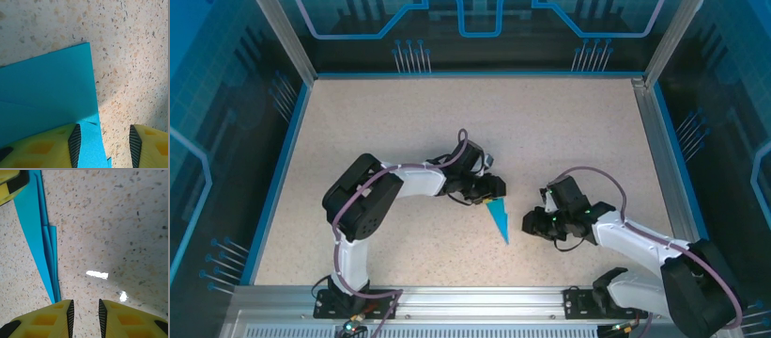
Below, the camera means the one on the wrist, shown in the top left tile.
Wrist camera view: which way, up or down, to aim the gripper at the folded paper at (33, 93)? up
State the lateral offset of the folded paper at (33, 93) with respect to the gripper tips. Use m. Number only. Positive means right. -0.032
